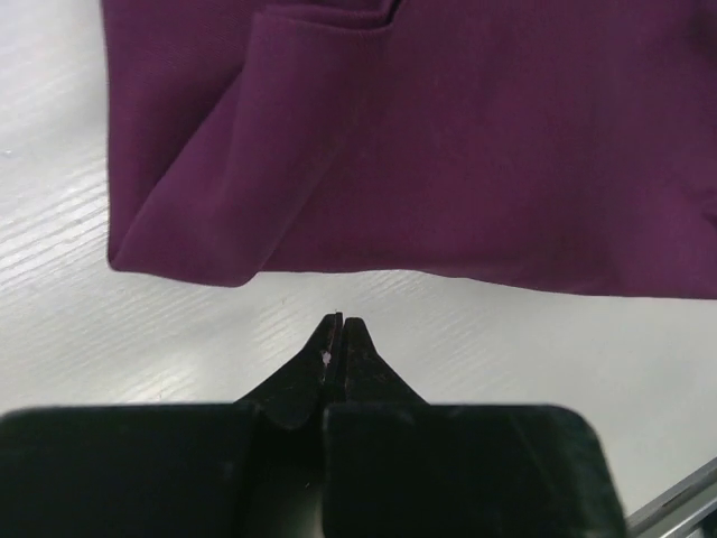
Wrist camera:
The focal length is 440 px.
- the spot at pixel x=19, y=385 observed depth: 18.5 centimeters
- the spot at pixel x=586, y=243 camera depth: 21.4 centimeters
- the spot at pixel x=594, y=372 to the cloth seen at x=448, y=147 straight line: 18.3 centimeters
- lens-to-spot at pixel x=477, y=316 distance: 23.6 centimeters
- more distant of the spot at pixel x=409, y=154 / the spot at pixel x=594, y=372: the spot at pixel x=594, y=372
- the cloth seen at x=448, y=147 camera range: 17.2 centimeters
